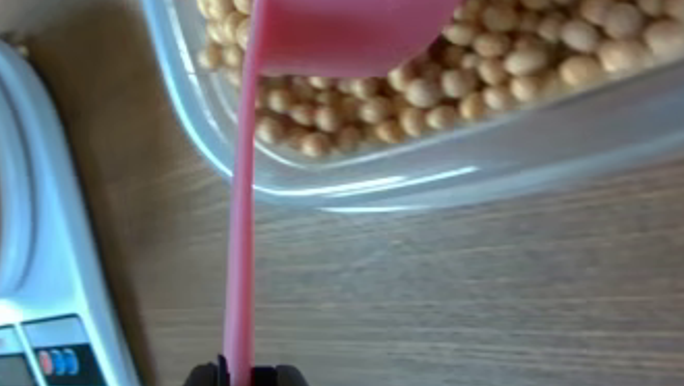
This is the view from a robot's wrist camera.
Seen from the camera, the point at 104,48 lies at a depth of 29.4 cm.
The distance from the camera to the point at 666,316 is 17.9 cm.
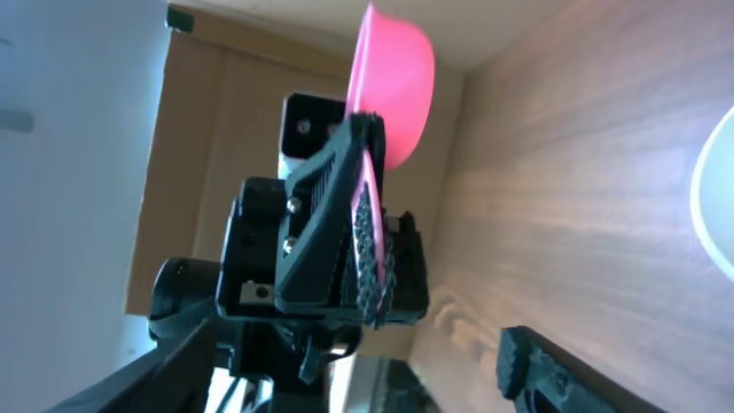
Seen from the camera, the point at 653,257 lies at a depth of 39.7 cm.
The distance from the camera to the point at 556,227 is 54.8 cm.
